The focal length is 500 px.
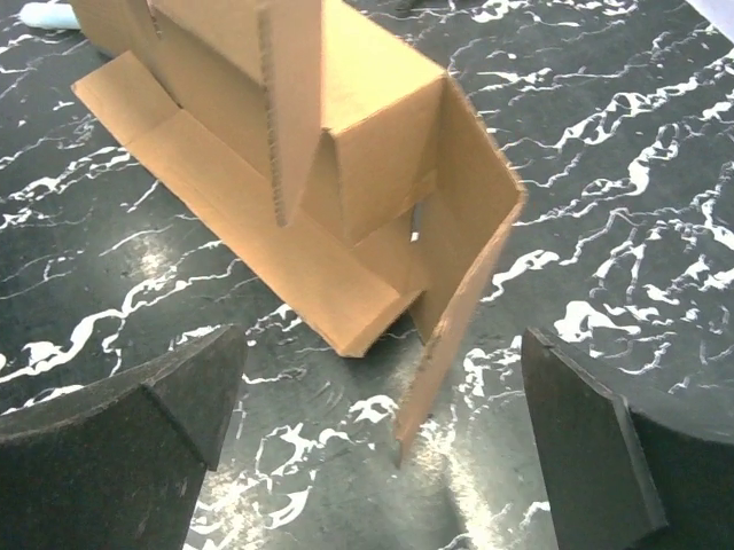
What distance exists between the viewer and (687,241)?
350 mm

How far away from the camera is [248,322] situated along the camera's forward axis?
0.345 m

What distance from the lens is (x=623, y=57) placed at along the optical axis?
17.02 inches

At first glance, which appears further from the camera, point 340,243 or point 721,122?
point 721,122

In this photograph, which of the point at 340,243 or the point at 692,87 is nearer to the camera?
the point at 340,243

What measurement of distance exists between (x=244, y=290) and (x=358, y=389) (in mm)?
107

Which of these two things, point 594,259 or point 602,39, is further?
point 602,39

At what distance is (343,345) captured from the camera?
328 millimetres

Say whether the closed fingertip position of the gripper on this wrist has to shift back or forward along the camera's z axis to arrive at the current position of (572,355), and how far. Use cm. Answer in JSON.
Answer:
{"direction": "back", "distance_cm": 3.7}

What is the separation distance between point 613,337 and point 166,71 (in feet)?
1.248

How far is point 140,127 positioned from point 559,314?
0.358m

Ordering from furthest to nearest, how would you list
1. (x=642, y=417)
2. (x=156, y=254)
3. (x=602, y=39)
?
(x=602, y=39)
(x=156, y=254)
(x=642, y=417)

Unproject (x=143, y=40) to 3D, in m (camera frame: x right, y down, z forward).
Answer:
(-0.165, -0.175, 0.383)

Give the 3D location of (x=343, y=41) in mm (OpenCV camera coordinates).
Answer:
(-9, -91, 196)

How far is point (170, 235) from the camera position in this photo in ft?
1.244

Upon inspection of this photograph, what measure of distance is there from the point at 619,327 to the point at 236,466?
10.39 inches

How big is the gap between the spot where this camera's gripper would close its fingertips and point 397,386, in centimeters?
17.9

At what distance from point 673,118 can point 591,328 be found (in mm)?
212

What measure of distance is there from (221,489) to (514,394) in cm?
18.8

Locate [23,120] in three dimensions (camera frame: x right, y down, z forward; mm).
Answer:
(-286, -129, 437)

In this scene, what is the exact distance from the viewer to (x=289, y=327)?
0.342m

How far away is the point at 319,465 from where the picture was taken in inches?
11.87

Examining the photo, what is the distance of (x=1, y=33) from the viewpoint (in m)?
0.485

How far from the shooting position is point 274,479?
0.300 m

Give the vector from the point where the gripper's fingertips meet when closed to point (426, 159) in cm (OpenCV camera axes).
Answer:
(2.2, -6.9, 6.7)

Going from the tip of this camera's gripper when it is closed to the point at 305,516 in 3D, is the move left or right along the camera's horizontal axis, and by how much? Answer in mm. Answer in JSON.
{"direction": "left", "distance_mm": 39}

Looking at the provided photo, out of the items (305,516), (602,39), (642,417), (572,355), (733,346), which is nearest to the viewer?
(642,417)
